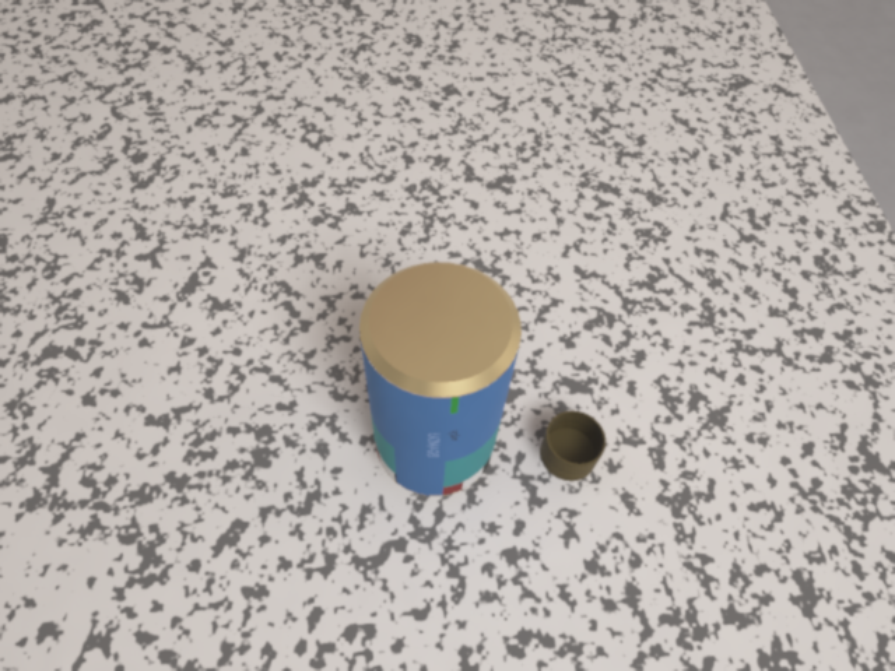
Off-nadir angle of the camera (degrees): 33
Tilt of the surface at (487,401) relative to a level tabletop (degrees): 90
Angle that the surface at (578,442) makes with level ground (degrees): 1
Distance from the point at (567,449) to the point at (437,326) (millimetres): 141
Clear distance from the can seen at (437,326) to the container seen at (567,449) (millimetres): 26
